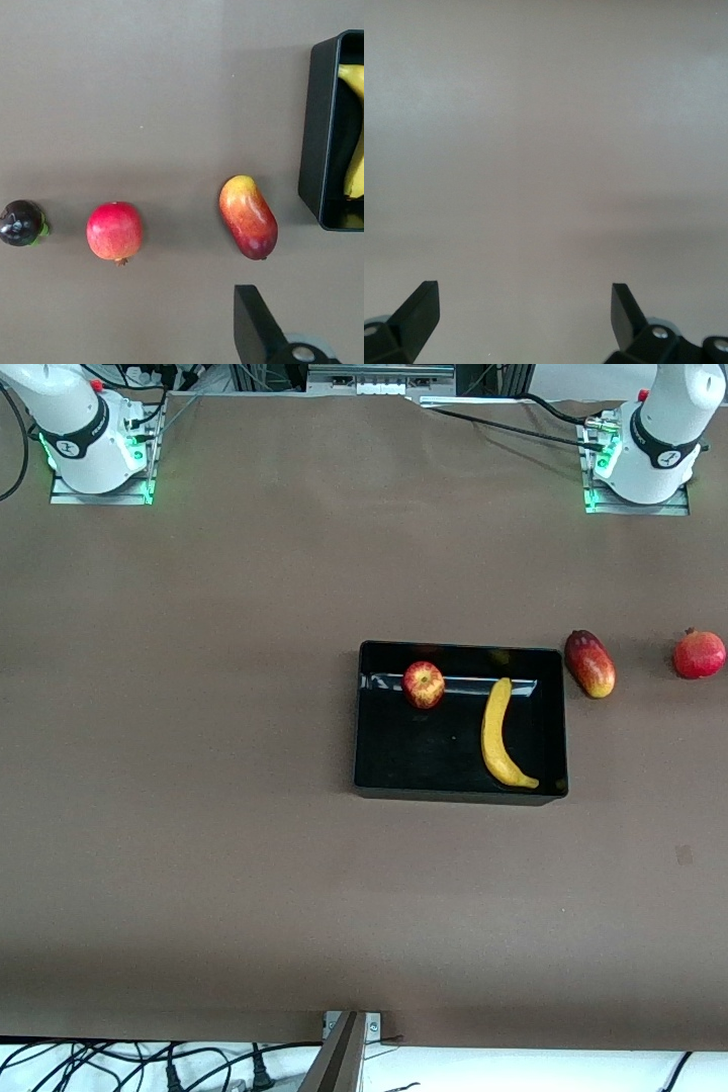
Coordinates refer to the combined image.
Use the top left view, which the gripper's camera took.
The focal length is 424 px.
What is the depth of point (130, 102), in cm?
58.6
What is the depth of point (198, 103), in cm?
58.7
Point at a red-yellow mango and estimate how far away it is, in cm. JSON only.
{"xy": [249, 216], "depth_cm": 56.0}
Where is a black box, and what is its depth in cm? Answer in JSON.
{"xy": [313, 132], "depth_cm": 55.0}
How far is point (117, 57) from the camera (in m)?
0.576
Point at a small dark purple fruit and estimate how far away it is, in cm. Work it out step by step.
Location: (19, 223)
Opposite edges: (12, 246), (31, 202)
Size in pixels = √((31 − 12)² + (246 − 202)²) = 48 px
Actual size ≈ 6.3 cm
Depth = focal length × actual size / size in pixels = 424 × 6.3 / 48 = 55.6 cm
